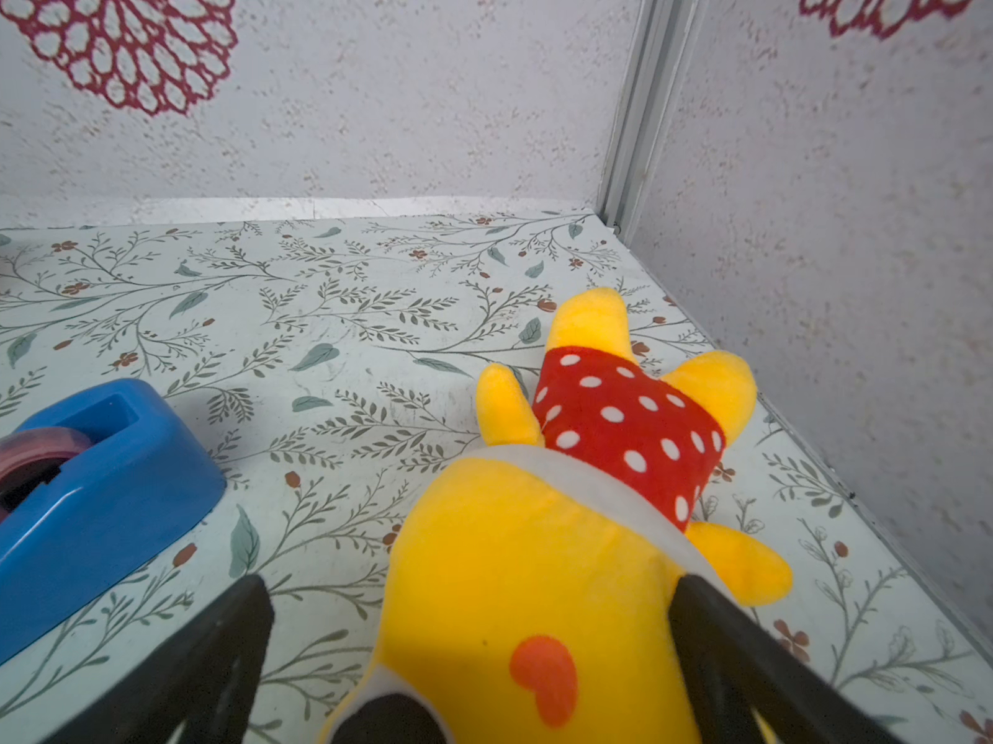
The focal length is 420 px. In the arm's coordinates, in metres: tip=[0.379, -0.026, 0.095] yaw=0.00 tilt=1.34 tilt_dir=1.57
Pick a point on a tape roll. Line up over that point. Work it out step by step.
Tape roll: pixel (20, 460)
Where the gripper would land: (475, 601)
Gap right in the image ≈ -0.162 m
Gap up in the image ≈ 0.051 m
Image right, in the arm's axes = (cos(yaw), sin(yaw)) = (cos(0.00), sin(0.00)) = (1.000, 0.000)
Image up, in the arm's axes = (-sin(yaw), cos(yaw)) = (0.000, 1.000)
Move = gap right × image right + gap up × image up = -0.162 × (1.000, 0.000) + 0.051 × (0.000, 1.000) = (-0.162, 0.051) m
New position = tip + move = (0.379, -0.026) + (-0.162, 0.051) = (0.217, 0.025) m
Distance to move = √((-0.162)² + 0.051²) = 0.170 m
Lined up before the move (within 0.02 m)? 0.170 ≥ 0.02, so no
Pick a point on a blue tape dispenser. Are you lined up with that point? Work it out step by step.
Blue tape dispenser: pixel (103, 478)
Where the gripper would land: (475, 601)
Gap right in the image ≈ -0.136 m
Gap up in the image ≈ 0.050 m
Image right, in the arm's axes = (cos(yaw), sin(yaw)) = (cos(0.00), sin(0.00)) = (1.000, 0.000)
Image up, in the arm's axes = (-sin(yaw), cos(yaw)) = (0.000, 1.000)
Move = gap right × image right + gap up × image up = -0.136 × (1.000, 0.000) + 0.050 × (0.000, 1.000) = (-0.136, 0.050) m
New position = tip + move = (0.379, -0.026) + (-0.136, 0.050) = (0.243, 0.024) m
Distance to move = √((-0.136)² + 0.050²) = 0.145 m
Lined up (within 0.02 m)? 0.145 ≥ 0.02, so no
